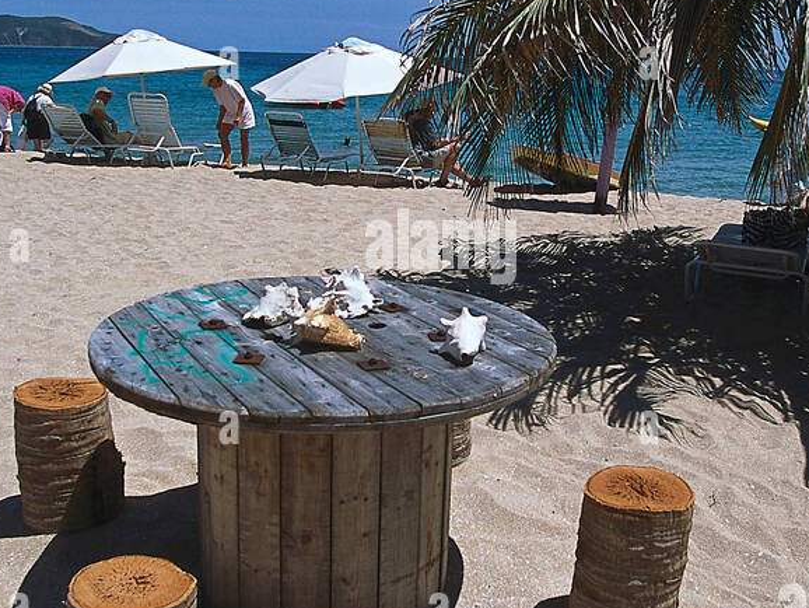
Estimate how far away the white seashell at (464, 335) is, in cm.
269.3
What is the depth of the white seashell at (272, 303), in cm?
296.3
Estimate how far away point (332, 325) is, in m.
2.758
